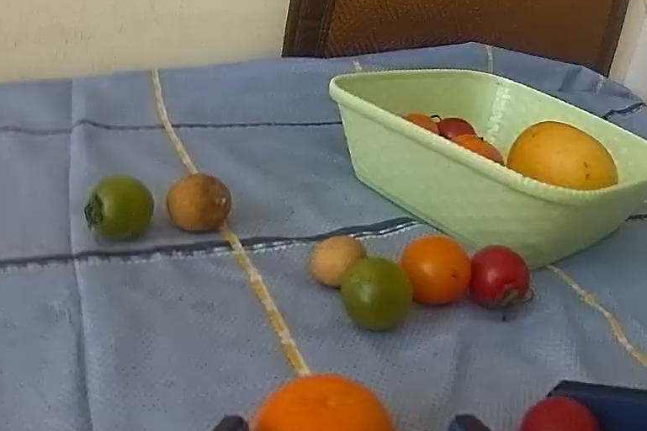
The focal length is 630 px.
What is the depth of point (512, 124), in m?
0.434
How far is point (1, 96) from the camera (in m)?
0.397
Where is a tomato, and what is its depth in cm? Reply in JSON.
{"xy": [559, 425], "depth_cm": 18.8}
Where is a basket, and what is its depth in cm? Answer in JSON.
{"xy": [470, 197], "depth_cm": 29.3}
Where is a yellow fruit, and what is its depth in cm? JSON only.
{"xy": [550, 151], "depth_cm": 30.7}
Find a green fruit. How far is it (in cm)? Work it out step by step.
Location: (377, 292)
Edge pixels: (376, 258), (376, 330)
Span in pixels = 330 - 258 = 72 px
True span ≈ 2.8 cm
Depth = focal length · true span / span in pixels = 630 · 2.8 / 72 = 24.5 cm
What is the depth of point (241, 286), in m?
0.254
